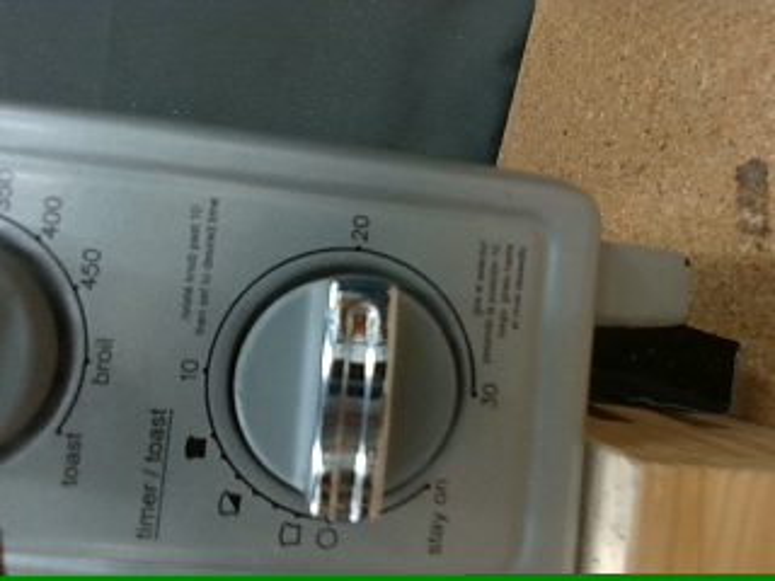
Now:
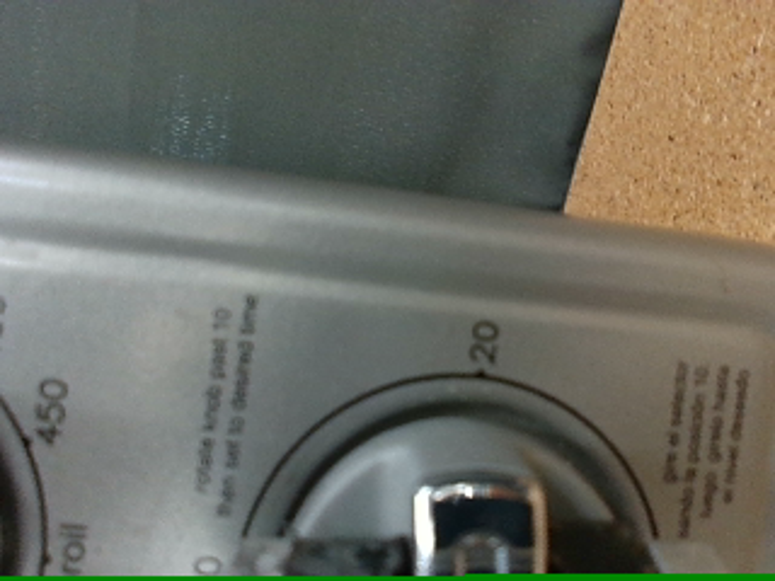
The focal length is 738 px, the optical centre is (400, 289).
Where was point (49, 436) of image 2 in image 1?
[89, 284]
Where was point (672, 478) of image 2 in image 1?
[478, 312]
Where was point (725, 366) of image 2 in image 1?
[510, 244]
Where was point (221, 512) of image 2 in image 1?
[198, 332]
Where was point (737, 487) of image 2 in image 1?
[520, 319]
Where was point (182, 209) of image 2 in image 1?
[171, 145]
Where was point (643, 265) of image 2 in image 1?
[458, 182]
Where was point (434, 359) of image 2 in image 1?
[329, 239]
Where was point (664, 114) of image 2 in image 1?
[560, 113]
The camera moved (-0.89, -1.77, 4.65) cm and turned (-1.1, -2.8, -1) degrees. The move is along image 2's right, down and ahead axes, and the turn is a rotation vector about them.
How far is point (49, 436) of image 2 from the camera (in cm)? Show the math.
Same point in image 1: (89, 284)
Lens distortion: small
Corrected for the turn = (89, 284) rotated by (1.1, 2.8, 1) degrees = (131, 265)
Parallax in y = 265 − 436 = -171 px
Pixels from centre = 265 − 289 = -24 px
Depth = (focal length × move down − pixels from centre × move ahead) ÷ parallax = (738 × (-1.77) − (-24) × 4.65) ÷ (-171) = (-1306.26 − (-111.6)) ÷ (-171) = -1194.66 ÷ (-171) = 7.0 cm
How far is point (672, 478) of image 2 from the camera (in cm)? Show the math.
Same point in image 1: (478, 312)
Lens distortion: small
Corrected for the turn = (478, 312) rotated by (1.1, 2.8, 1) degrees = (514, 300)
Parallax in y = 300 − 478 = -178 px
Pixels from centre = 300 − 289 = 11 px
Depth = (focal length × move down − pixels from centre × move ahead) ÷ parallax = (738 × (-1.77) − 11 × 4.65) ÷ (-178) = (-1306.26 − 51.15) ÷ (-178) = -1357.41 ÷ (-178) = 7.6 cm
